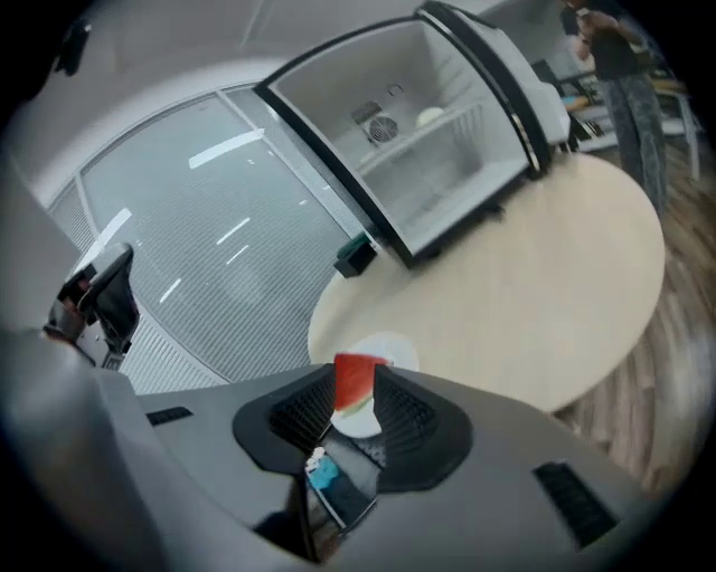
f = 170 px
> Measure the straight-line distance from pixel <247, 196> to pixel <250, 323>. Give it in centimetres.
68.9 cm
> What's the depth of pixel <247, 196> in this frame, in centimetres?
78.2 cm
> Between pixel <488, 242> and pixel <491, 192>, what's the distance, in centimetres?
12.2 cm
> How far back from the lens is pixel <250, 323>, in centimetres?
74.5 cm
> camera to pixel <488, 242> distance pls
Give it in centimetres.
25.8 cm
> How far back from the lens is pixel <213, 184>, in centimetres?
67.1 cm
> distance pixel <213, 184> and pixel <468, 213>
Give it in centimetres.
114.0 cm
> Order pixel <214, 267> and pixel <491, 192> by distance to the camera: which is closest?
pixel <491, 192>
